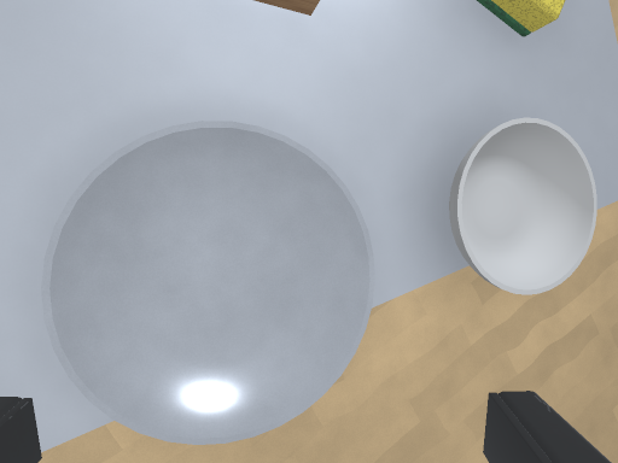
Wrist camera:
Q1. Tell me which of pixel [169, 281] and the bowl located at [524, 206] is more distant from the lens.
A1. The bowl located at [524, 206]

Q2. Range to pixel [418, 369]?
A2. 25cm

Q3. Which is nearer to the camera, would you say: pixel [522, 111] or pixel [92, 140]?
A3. Pixel [92, 140]

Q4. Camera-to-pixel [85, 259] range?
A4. 18cm

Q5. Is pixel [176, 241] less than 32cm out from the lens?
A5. Yes

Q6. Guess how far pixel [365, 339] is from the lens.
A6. 24cm

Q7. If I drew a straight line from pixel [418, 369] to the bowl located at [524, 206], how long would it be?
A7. 13cm

